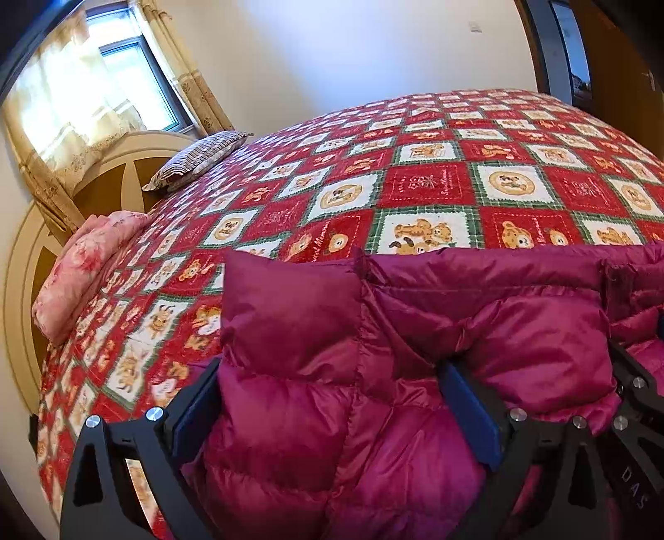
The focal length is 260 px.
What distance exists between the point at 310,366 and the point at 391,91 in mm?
2087

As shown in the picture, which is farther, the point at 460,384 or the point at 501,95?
the point at 501,95

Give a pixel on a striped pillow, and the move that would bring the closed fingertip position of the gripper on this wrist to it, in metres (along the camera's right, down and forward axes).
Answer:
(195, 160), offset (-0.678, -0.645, 0.867)

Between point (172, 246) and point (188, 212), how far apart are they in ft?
0.642

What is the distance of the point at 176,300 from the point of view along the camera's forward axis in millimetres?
276

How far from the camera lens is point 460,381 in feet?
0.265

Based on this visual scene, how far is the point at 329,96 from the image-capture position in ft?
5.265

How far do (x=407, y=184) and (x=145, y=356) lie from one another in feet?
1.125

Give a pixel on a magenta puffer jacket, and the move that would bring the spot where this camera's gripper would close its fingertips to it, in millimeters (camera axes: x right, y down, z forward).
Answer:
(415, 332), offset (33, -16, -31)

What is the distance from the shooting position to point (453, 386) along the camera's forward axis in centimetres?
8.4

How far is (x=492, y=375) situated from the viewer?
0.282ft

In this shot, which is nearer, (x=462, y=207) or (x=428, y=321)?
(x=428, y=321)

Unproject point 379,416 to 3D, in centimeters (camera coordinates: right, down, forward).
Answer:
(1.7, 4.9, 8.7)

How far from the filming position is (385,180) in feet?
0.895

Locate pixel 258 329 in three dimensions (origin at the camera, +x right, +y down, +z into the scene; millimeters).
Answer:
(-30, 17, 97)

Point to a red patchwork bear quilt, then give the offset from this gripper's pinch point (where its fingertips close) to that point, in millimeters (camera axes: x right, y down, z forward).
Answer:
[457,174], offset (134, -157, 107)

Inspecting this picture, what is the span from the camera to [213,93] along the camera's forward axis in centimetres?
135.6

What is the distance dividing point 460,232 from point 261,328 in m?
0.164

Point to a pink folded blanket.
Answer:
(83, 265)

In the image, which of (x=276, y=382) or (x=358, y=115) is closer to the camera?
(x=276, y=382)

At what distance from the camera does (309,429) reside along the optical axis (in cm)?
7.9
